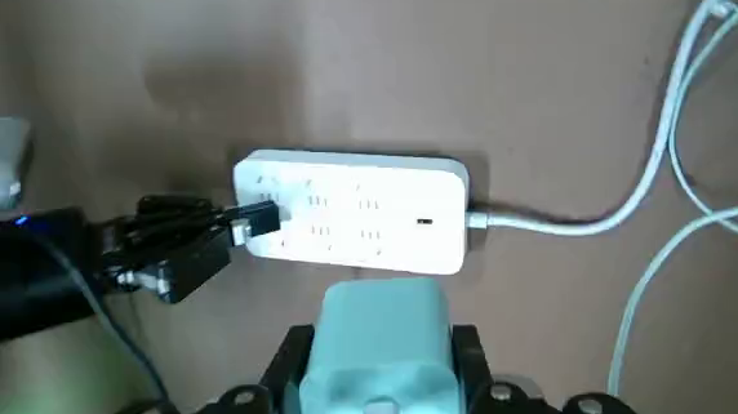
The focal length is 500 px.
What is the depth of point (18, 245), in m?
0.289
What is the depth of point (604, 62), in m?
0.343
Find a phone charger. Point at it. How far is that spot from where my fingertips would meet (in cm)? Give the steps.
Where the fingertips would meet: at (387, 344), depth ≈ 15.6 cm
Phone charger: at (376, 361), depth ≈ 12.6 cm
Forward = object depth - fingertip depth = 12.6 - 15.6 = -3.0 cm
Right of the fingertips ≈ -0.1 cm
Down from the fingertips ≈ -0.6 cm
Straight-line distance = √(forward² + right² + down²) = √((-3.0)² + (-0.1)² + (-0.6)²) = 3.1 cm
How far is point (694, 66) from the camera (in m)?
0.333
